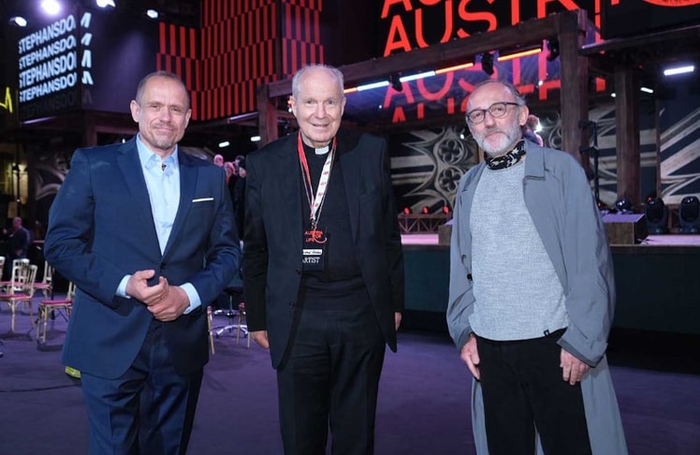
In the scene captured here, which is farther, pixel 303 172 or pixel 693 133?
pixel 693 133

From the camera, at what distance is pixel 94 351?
1914mm

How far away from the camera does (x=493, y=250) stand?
6.64 feet

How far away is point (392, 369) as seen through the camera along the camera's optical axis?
17.0 ft

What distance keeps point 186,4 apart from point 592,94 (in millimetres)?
7946

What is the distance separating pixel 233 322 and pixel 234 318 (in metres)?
0.32

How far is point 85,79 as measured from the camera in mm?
11227

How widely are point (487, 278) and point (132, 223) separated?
43.4 inches

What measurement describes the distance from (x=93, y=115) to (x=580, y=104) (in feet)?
29.2

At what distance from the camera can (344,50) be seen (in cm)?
1310

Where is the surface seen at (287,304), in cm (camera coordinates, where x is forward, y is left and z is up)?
(201, 19, -24)

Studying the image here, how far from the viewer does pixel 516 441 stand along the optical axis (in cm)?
204

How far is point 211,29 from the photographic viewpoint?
13.1 m

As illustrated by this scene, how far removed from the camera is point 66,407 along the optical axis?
4.27m

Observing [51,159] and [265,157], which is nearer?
[265,157]

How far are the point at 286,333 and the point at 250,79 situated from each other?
11049mm

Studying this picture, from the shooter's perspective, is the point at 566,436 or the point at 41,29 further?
the point at 41,29

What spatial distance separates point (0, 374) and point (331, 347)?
4.59 m

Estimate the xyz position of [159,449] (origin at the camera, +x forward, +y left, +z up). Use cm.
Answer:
(200, 59, -69)

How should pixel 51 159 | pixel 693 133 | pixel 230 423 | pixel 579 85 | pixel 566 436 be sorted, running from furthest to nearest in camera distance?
pixel 51 159, pixel 693 133, pixel 579 85, pixel 230 423, pixel 566 436

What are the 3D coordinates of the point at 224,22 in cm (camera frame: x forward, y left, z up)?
(1286, 249, 407)

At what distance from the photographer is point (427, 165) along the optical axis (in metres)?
14.6

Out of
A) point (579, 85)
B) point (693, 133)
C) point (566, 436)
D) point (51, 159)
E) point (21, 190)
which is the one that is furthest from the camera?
point (21, 190)
